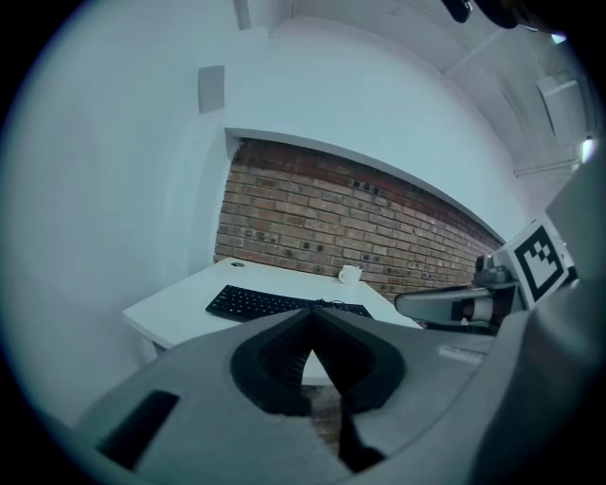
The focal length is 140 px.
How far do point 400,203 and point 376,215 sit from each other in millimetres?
203

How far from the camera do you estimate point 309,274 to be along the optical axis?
76.3 cm

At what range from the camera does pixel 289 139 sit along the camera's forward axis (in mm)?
621

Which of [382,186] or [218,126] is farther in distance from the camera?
[382,186]

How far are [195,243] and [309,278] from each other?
57.0cm

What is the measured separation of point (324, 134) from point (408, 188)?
64.9cm

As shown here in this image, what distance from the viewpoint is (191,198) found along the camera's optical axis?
502 millimetres

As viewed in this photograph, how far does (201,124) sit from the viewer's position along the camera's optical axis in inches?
17.81

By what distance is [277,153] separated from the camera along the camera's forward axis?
712 mm

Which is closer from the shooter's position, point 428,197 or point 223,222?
point 223,222

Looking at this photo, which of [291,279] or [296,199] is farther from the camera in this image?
[296,199]

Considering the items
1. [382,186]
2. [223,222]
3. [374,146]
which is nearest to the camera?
[374,146]

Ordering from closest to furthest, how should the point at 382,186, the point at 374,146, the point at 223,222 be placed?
the point at 374,146, the point at 223,222, the point at 382,186

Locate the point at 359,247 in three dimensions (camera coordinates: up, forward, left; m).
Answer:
(-0.039, 0.798, -0.307)

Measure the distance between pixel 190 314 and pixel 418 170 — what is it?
3.725 ft

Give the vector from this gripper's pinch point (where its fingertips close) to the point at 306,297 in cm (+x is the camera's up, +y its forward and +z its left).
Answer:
(-14.8, 37.4, 0.7)

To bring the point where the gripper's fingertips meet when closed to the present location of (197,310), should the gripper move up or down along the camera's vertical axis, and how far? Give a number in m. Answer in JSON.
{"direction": "down", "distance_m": 0.112}

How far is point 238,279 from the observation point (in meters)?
0.50

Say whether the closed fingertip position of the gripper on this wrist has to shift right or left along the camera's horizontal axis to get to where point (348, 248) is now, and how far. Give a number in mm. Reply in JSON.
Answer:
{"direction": "right", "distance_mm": 235}

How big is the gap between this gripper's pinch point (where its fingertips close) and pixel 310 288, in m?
0.48

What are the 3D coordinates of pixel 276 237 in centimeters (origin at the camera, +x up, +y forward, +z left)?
(1.9, 74.9, 15.4)

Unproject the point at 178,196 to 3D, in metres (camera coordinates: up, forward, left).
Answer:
(0.179, 0.450, 0.512)

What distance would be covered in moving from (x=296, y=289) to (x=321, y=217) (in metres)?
0.41

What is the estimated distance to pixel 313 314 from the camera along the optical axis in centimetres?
10.0

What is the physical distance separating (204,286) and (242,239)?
0.38 m

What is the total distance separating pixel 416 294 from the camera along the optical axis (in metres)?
0.15

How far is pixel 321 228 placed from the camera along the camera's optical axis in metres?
0.77
